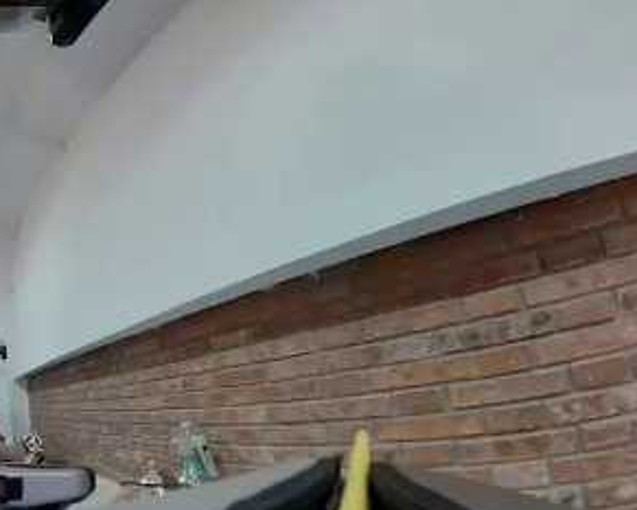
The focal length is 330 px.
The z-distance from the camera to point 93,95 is 195.8 centimetres.
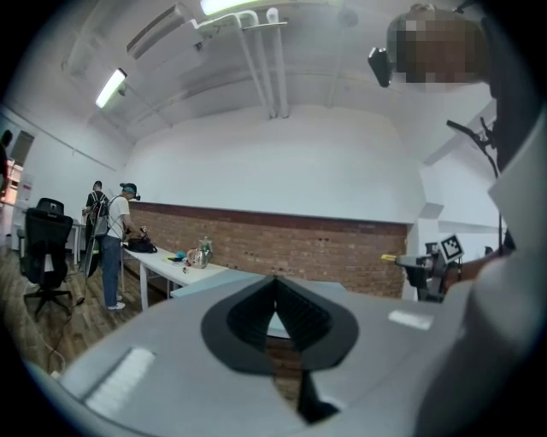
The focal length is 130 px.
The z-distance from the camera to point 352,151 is 127.3 centimetres.
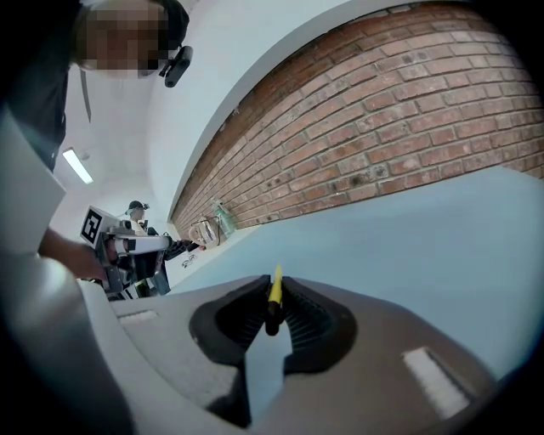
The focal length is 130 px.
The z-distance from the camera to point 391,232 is 22.1 centimetres.
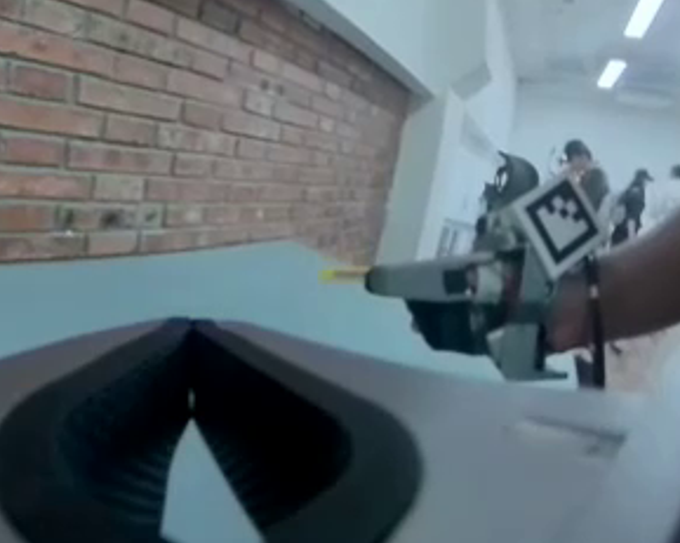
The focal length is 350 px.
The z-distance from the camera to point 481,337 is 35.1 centimetres.
